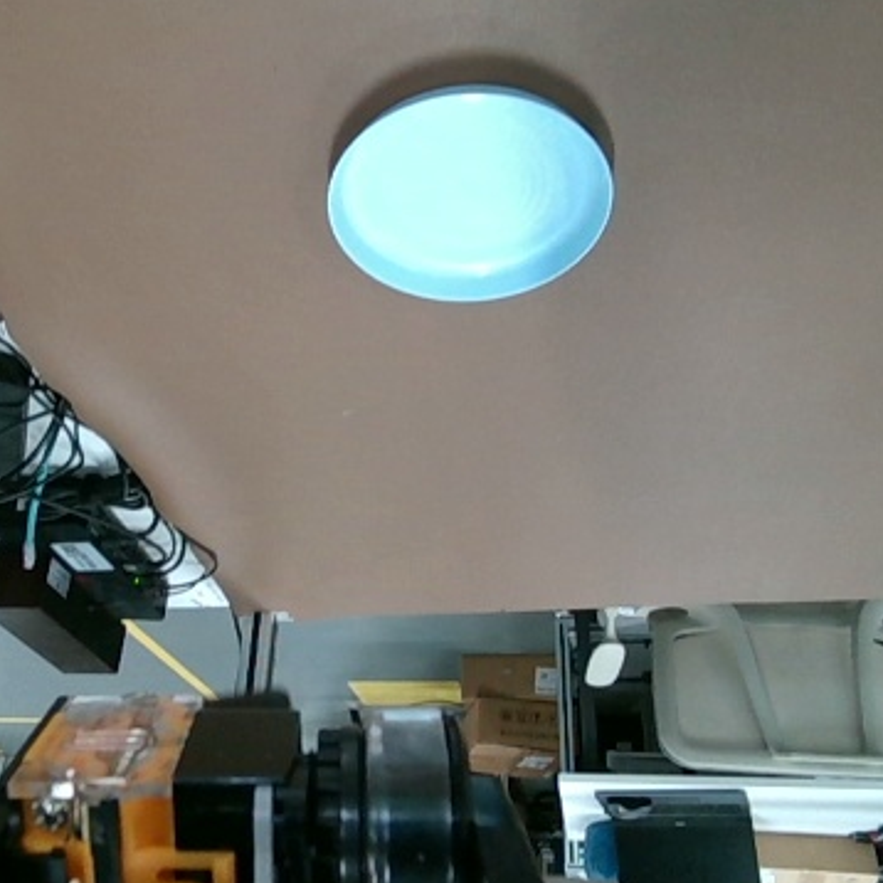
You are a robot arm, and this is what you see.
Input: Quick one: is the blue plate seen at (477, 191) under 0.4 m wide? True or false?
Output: True.
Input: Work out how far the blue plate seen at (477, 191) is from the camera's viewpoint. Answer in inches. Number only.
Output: 25.3
